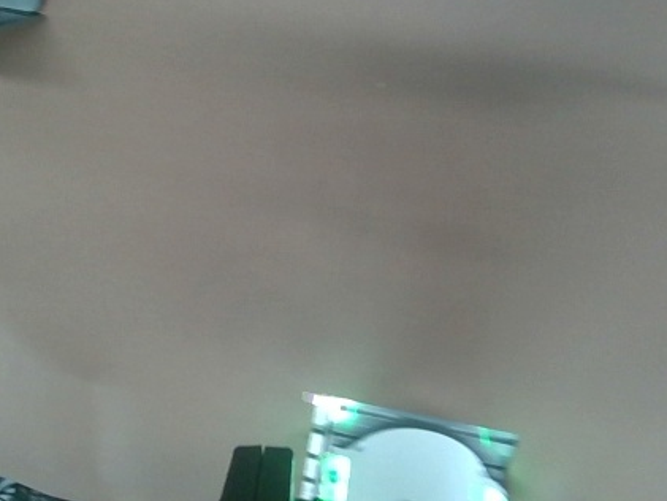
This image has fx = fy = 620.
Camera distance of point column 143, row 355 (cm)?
60.6 cm.
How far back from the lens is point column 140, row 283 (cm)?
56.1 cm.
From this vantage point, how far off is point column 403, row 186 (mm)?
479 mm.
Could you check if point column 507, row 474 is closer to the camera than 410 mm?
No.
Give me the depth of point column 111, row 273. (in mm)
558 mm.
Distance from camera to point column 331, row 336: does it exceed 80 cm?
No.
